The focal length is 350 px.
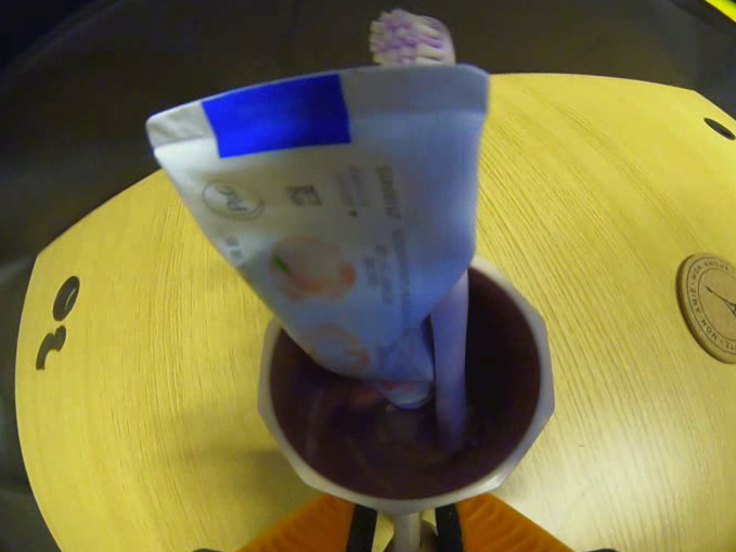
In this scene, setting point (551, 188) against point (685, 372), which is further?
point (551, 188)

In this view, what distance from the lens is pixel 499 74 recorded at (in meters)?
0.287

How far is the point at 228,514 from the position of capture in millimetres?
146

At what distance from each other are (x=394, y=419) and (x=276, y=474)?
0.324ft

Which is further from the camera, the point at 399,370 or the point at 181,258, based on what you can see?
the point at 181,258

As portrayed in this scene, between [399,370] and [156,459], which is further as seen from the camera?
[156,459]

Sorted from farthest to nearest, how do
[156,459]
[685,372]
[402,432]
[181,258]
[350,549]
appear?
[181,258]
[156,459]
[685,372]
[402,432]
[350,549]

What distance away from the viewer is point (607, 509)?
109mm

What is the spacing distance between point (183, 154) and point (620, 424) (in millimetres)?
213

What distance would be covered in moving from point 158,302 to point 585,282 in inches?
11.39

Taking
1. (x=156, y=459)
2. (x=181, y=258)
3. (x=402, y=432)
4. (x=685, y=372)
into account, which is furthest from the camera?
(x=181, y=258)

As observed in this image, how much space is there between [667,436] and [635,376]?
0.159ft

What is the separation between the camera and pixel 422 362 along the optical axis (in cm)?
8.8

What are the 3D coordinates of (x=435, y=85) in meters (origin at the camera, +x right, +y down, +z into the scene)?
(0.008, -0.028, 0.038)

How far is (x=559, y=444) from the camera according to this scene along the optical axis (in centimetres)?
13.5

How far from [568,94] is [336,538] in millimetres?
411

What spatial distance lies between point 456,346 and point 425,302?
29 mm

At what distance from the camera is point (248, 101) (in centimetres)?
4.0

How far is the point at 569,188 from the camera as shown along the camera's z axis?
0.206 m

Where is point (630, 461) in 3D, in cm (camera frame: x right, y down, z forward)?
(13.9, 10.8, 12.0)

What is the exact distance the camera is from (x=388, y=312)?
0.067 metres

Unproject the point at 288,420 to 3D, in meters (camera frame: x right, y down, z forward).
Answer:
(-0.022, 0.042, 0.083)

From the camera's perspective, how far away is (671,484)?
4.08 inches
